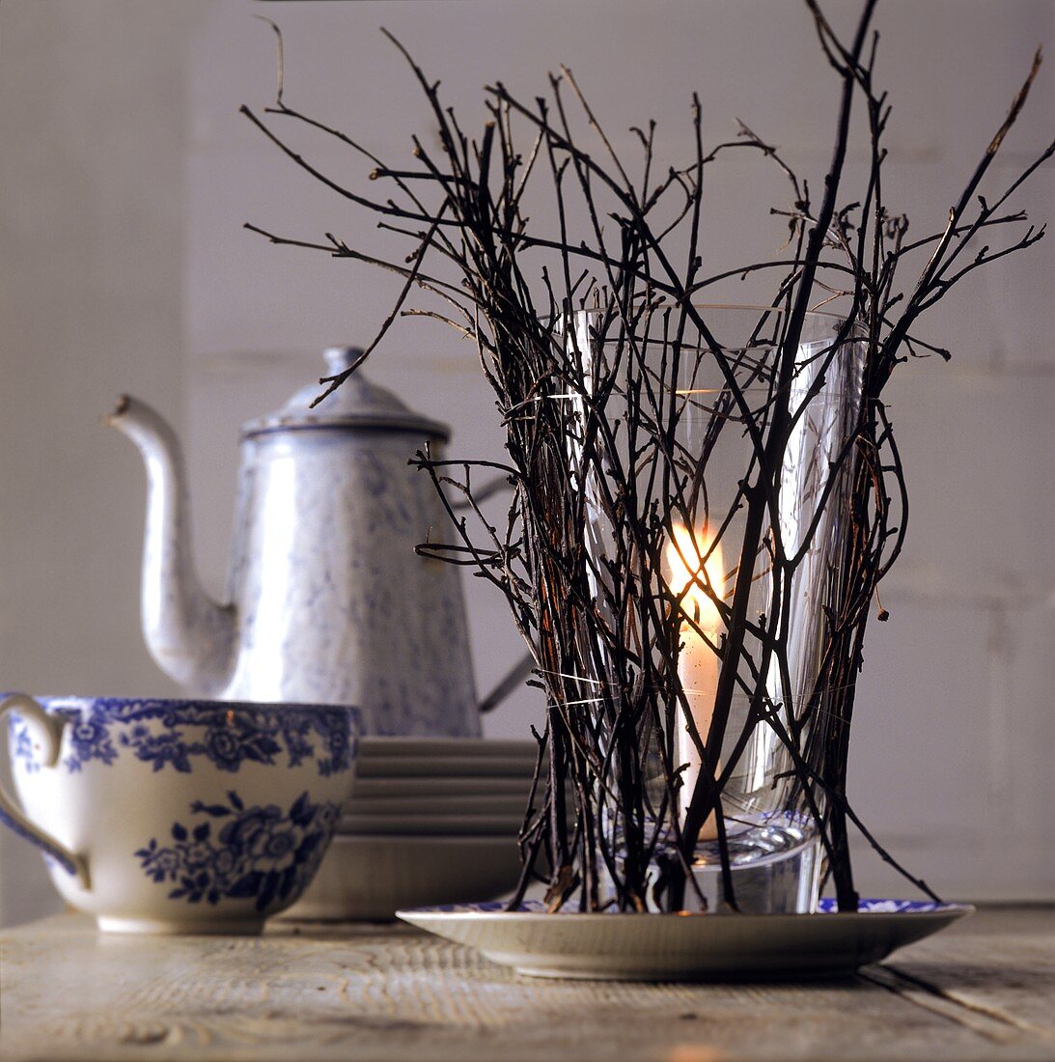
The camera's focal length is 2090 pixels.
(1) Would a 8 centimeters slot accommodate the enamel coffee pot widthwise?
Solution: No.
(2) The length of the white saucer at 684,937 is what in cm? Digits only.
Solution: 15.6
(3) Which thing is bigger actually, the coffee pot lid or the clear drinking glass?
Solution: clear drinking glass
